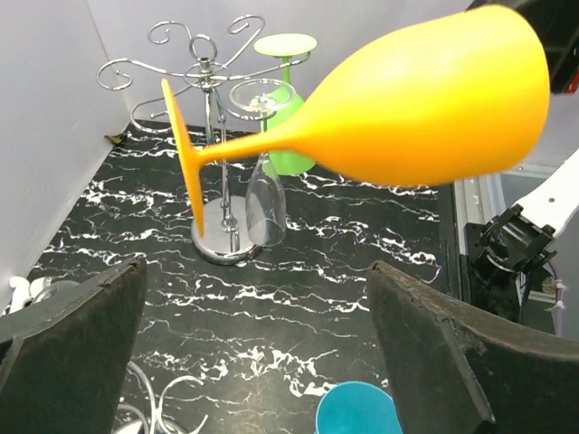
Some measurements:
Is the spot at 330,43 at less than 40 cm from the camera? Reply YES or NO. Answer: NO
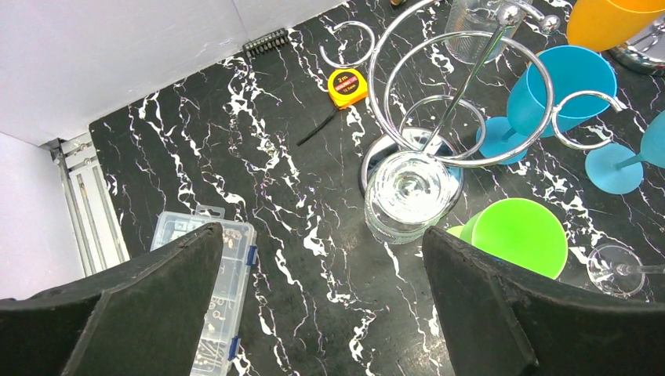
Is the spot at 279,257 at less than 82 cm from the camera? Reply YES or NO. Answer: YES
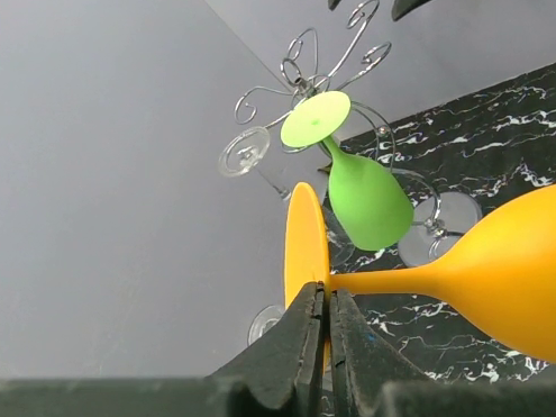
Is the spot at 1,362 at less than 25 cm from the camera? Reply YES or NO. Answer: NO
